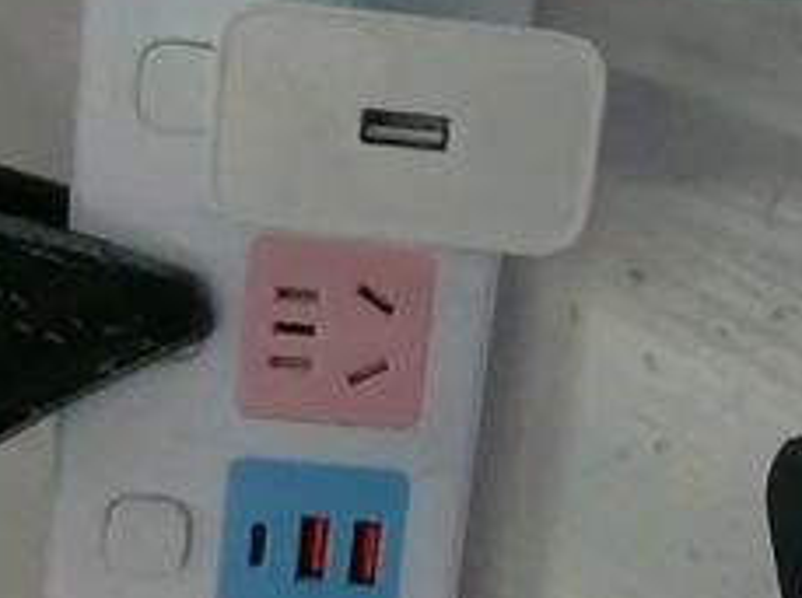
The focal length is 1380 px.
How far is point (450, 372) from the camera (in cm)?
25.0
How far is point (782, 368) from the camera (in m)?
0.240
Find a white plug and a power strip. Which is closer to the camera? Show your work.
White plug: pixel (369, 127), depth ≈ 18.4 cm
Power strip: pixel (260, 505), depth ≈ 25.1 cm
Compare the depths: 18.4 < 25.1
Closer: white plug
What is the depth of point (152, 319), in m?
0.238
